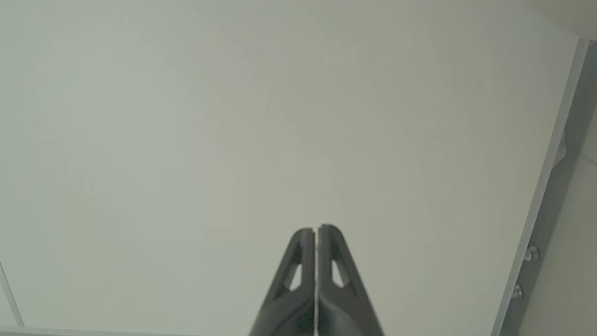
<question>Is the surface at (5, 17) less than 0.3 meters out from the lens? (Y/N)</question>
<answer>N</answer>
<question>How do the surface at (88, 92) and the surface at (87, 315) compare, which is closer to the camera? Tell me briefly.</question>
<answer>The surface at (88, 92) is nearer.</answer>
<question>How far back from the lens is the surface at (450, 235)? Tell me briefly.</question>
<answer>0.709 meters or so.</answer>
<question>What distance separates the surface at (233, 219) from the camera? Tell me briefly.</question>
<answer>0.721 meters, roughly.</answer>
<question>depth of the surface at (473, 192)
Tell me briefly.</question>
<answer>0.670 meters.</answer>
<question>How far is it from the surface at (87, 315) over to the surface at (450, 235)? Tell me briefly.</question>
<answer>roughly 0.779 meters</answer>
